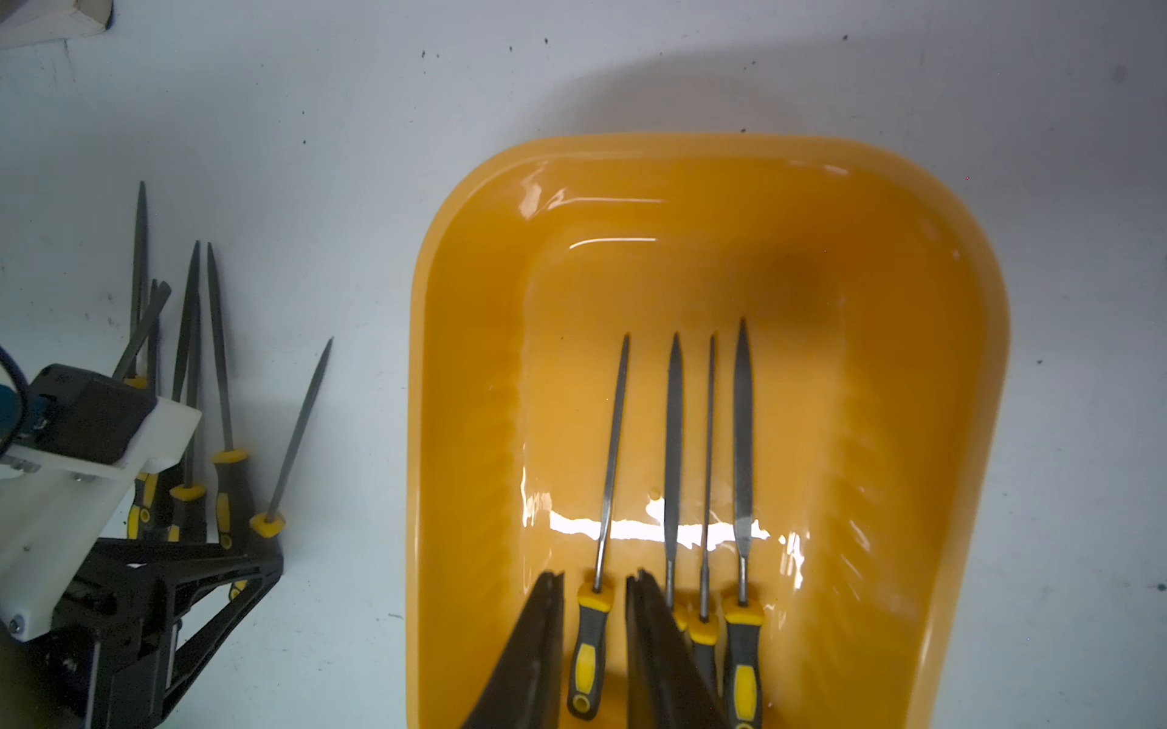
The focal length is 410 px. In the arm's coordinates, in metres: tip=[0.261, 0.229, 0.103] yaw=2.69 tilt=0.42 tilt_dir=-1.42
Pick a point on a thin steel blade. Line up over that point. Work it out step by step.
Thin steel blade: at (318, 375)
Spot straight below the gripper: (639, 453)
Offset right in the picture ≈ -0.181 m
Offset up in the picture ≈ 0.025 m
Picture right, in the arm's axes = (cos(yaw), sin(yaw)) = (cos(2.69), sin(2.69)) = (-0.900, 0.436)
Picture up, in the arm's axes = (-sin(yaw), cos(yaw)) = (-0.436, -0.900)
Move = offset right × picture right + offset up × picture up = -0.181 × (-0.900, 0.436) + 0.025 × (-0.436, -0.900) = (0.152, -0.101) m
Target = tip + move = (0.261, 0.229) + (0.152, -0.101) = (0.413, 0.128) m
Distance to move = √(0.152² + (-0.101)²) = 0.182 m
Lined up before the move (within 0.02 m)? 0.182 ≥ 0.02, so no
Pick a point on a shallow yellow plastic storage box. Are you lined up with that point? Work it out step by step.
Shallow yellow plastic storage box: at (593, 239)
Spot straight below the gripper: (639, 453)
Offset right in the picture ≈ -0.023 m
Offset up in the picture ≈ 0.090 m
Picture right, in the arm's axes = (cos(yaw), sin(yaw)) = (cos(2.69), sin(2.69)) = (-0.900, 0.436)
Picture up, in the arm's axes = (-sin(yaw), cos(yaw)) = (-0.436, -0.900)
Move = offset right × picture right + offset up × picture up = -0.023 × (-0.900, 0.436) + 0.090 × (-0.436, -0.900) = (-0.019, -0.091) m
Target = tip + move = (0.261, 0.229) + (-0.019, -0.091) = (0.242, 0.138) m
Distance to move = √((-0.019)² + (-0.091)²) = 0.093 m
Lined up (within 0.02 m)? 0.093 ≥ 0.02, so no
